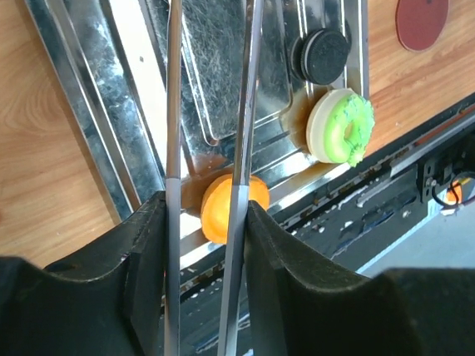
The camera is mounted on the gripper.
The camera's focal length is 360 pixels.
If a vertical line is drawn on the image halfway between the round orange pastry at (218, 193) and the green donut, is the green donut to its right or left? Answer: right
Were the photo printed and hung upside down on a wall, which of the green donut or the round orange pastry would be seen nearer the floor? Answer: the green donut
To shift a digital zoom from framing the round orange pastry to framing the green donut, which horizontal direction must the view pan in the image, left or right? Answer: right
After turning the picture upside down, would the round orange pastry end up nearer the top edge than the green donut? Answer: yes
